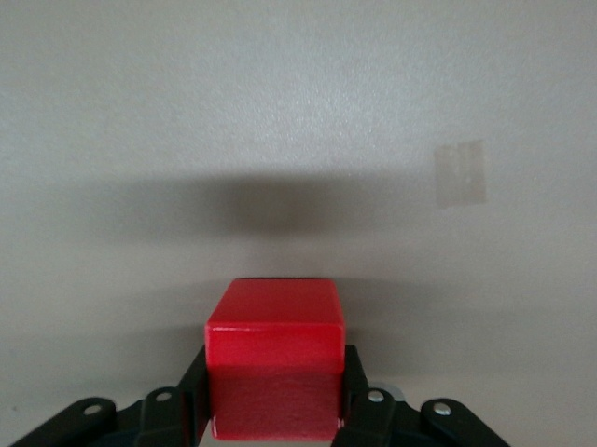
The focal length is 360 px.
Is it the red block at (275, 326) or pixel (395, 202) that's closer to the camera?
A) the red block at (275, 326)
B) pixel (395, 202)
A)
What's the distance to pixel (424, 175) from the camera position?
A) 7.6 centimetres
B) 10.9 centimetres
C) 15.5 centimetres
D) 22.1 centimetres
C)
Of pixel (310, 374) and pixel (369, 128), which one is farther from the camera?
A) pixel (310, 374)
B) pixel (369, 128)
B)
Distance of pixel (314, 314) from the lens?
A) 24.3 centimetres
B) 13.2 centimetres
B)
Measure the straight-line distance from the red block at (275, 326) to pixel (86, 26).
A) 29.3 centimetres
B) 14.0 centimetres
C) 61.2 centimetres
B)
What distance is pixel (392, 237) from the camera at?
A) 27.5 centimetres
B) 47.1 centimetres
C) 16.0 centimetres
D) 80.8 centimetres
C)
Tell me the distance from the camera to pixel (86, 26).
A) 14.4 centimetres
B) 24.8 centimetres
A)
Work out how far pixel (369, 128) is from pixel (395, 202).
A) 3.3 centimetres
B) 6.8 centimetres
A)
